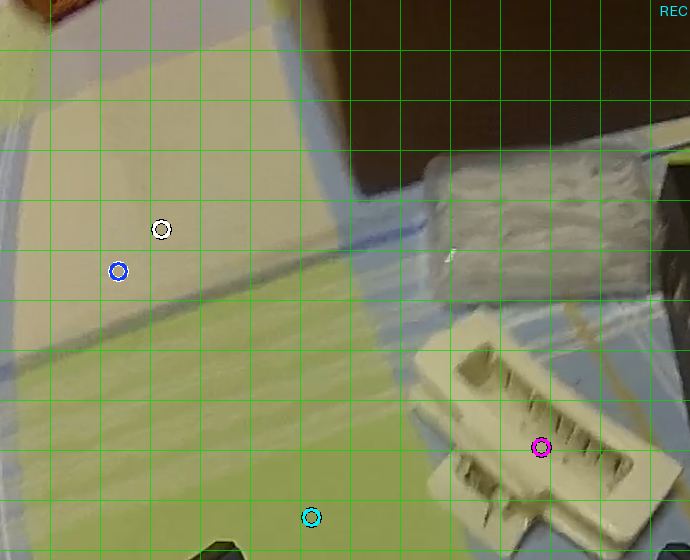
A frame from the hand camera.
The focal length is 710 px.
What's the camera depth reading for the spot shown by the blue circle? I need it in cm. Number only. 29.6
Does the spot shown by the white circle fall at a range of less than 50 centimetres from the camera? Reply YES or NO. YES
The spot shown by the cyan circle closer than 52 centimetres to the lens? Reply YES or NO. YES
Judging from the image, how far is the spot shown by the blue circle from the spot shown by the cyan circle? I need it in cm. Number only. 14.1
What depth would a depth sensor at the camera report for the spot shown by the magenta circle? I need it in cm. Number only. 21.1
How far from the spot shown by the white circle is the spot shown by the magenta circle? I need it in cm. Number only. 18.8
